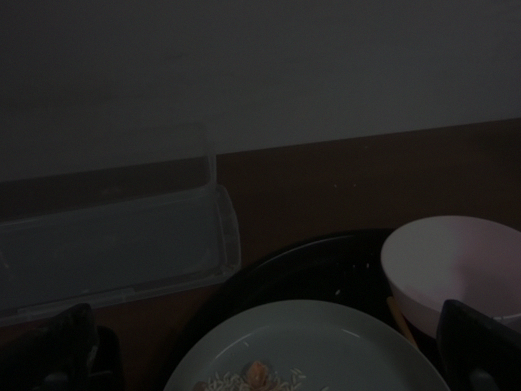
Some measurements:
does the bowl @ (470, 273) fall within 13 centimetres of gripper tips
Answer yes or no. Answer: No.
